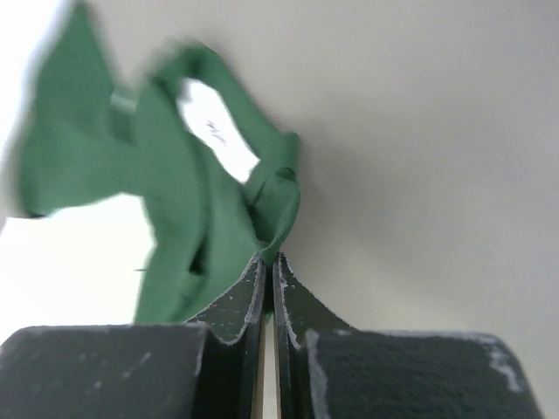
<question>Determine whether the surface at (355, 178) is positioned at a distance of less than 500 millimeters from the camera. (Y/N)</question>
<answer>Y</answer>
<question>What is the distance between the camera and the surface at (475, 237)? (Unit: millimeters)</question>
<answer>Its depth is about 196 millimeters.</answer>
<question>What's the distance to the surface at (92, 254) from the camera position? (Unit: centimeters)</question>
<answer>The surface at (92, 254) sits about 36.4 centimeters away.</answer>
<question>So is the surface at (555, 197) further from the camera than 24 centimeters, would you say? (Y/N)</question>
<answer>N</answer>
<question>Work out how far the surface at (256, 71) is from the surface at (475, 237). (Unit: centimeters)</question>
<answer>Just about 19.3 centimeters.</answer>
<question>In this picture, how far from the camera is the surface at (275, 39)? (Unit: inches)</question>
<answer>The surface at (275, 39) sits about 10.1 inches away.</answer>
